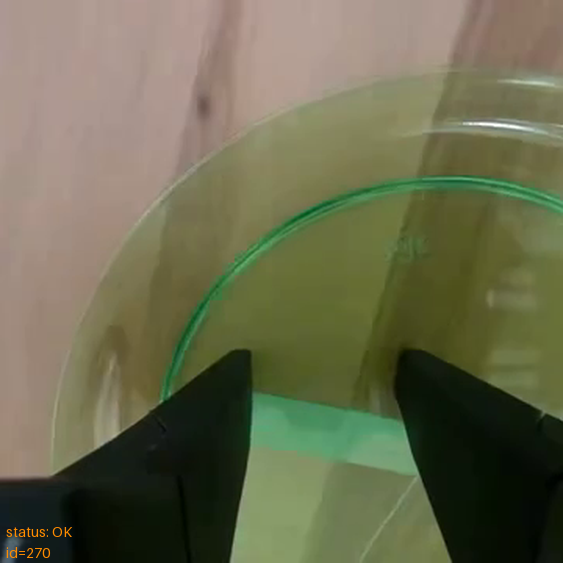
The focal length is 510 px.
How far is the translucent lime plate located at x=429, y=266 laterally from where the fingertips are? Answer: right: 0.8 inches
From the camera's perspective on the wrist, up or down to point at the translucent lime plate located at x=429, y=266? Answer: up
